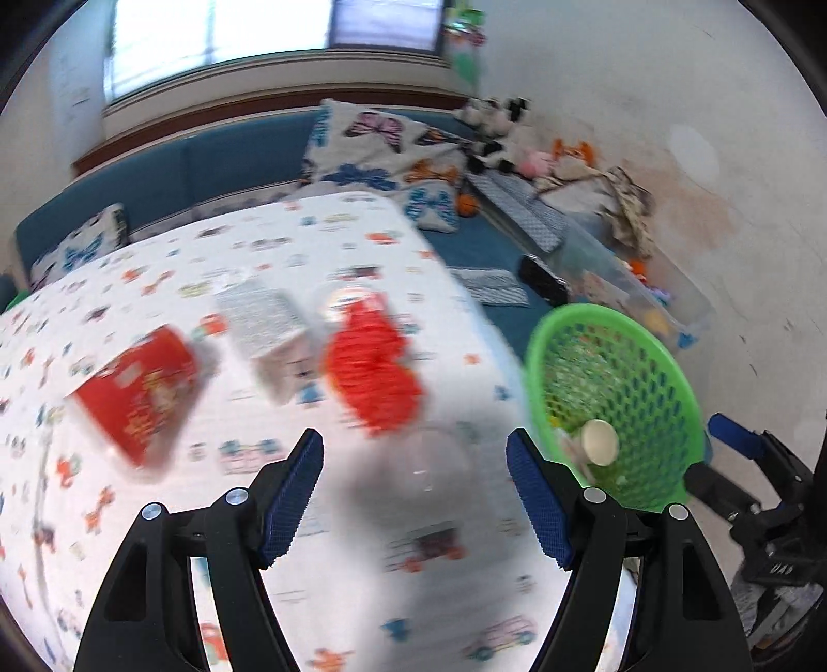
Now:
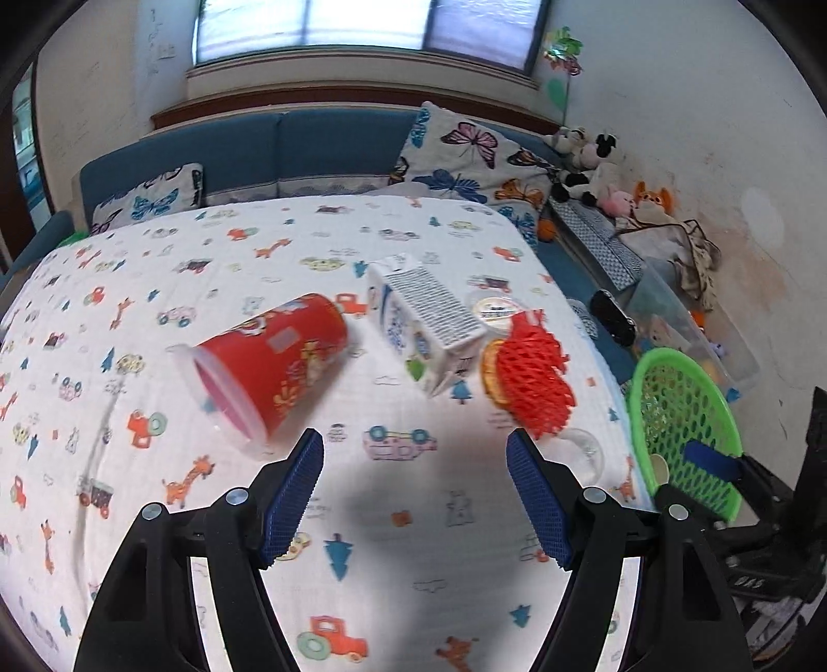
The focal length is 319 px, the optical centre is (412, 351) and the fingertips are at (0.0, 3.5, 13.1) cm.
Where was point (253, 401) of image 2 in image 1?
[111, 435]
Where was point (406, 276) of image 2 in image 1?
[235, 290]
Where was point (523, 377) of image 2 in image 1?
[343, 373]
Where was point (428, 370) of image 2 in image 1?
[265, 380]
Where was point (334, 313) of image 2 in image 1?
[175, 341]
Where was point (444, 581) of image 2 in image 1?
[305, 592]
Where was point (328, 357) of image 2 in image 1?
[176, 383]
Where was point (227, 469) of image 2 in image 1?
[122, 496]
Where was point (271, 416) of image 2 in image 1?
[132, 445]
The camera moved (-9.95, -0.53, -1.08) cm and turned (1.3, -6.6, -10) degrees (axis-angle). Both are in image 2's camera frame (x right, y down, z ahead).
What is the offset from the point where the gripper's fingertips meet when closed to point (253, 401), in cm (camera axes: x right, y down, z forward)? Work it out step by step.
Match in image 1: (111, 435)
Lens distortion: too large to triangulate
Depth ≈ 16.1 cm
Right of the camera ≈ -8.9 cm
Down from the camera ≈ 2.8 cm
From the fingertips = (right, down, depth) - fingertips = (-8.9, 2.8, 16.1) - (0.0, 3.5, 13.1) = (-8.9, -0.7, 3.0) cm
Would the fingertips close on that exact spot? no
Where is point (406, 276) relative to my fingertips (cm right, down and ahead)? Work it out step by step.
Match in image 1: (235, 290)
Lens distortion: too large to triangulate
Depth ≈ 25.1 cm
Right of the camera = (x - centre x) * depth / focal length = (406 - 412) * 25.1 / 319 = -0.5 cm
Down from the camera = (y - centre y) * depth / focal length = (276 - 351) * 25.1 / 319 = -5.9 cm
From the fingertips = (right, down, depth) - fingertips = (-0.5, -5.9, 25.1) - (0.0, 3.5, 13.1) = (-0.5, -9.4, 12.0) cm
Would the fingertips close on that exact spot? no
